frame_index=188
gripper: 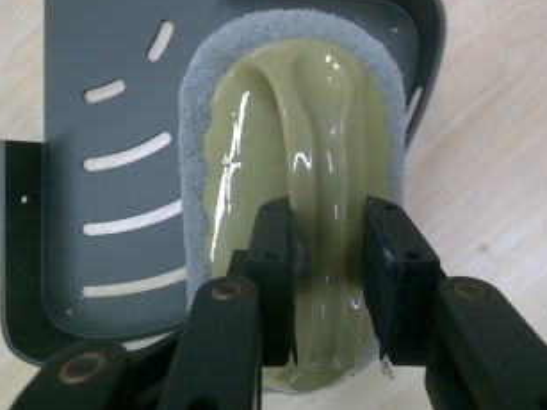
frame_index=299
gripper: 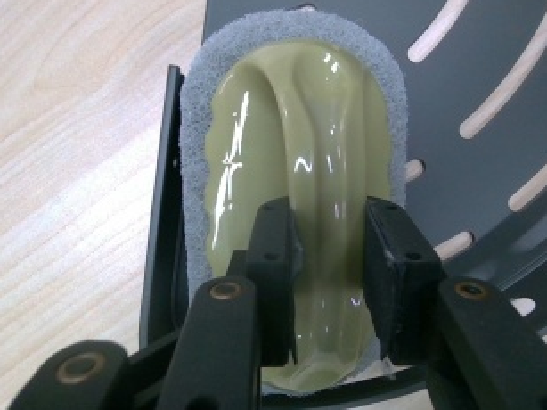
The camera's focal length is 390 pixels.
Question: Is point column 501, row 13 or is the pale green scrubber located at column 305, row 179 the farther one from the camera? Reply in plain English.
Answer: Point column 501, row 13 lies farther out.

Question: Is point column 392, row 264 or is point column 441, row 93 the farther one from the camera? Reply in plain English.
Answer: That's point column 441, row 93.

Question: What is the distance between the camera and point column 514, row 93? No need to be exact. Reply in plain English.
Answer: Approximately 17 cm.

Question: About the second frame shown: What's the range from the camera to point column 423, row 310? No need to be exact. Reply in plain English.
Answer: Approximately 8 cm.

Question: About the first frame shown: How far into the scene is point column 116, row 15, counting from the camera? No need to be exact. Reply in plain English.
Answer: It's roughly 23 cm from the lens.

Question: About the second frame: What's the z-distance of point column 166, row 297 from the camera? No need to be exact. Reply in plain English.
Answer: I'd say 17 cm.

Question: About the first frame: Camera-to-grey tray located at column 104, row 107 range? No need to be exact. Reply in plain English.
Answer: 24 cm, roughly.

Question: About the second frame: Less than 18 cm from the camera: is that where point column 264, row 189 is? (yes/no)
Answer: yes

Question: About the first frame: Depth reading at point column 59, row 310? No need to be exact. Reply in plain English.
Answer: Estimated at 25 cm.

